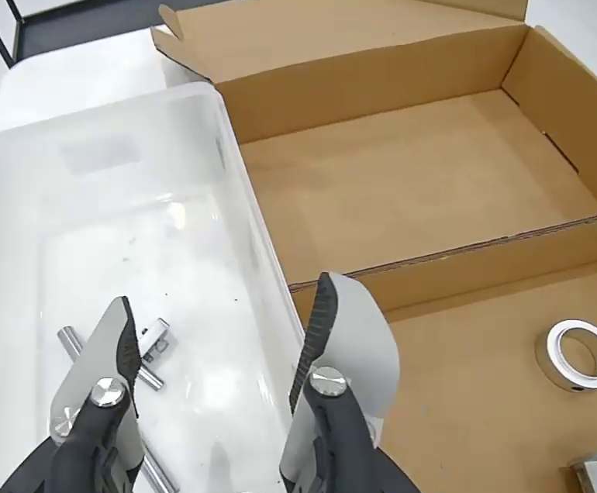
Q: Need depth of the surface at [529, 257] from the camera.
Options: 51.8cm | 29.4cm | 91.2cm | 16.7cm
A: 29.4cm
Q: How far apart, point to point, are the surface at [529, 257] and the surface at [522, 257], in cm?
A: 0.8cm.
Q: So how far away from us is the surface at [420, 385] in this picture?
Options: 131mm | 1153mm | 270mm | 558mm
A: 270mm
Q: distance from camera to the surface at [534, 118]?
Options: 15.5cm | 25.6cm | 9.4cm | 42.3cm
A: 42.3cm
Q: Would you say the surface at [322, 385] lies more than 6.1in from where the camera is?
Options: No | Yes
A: No
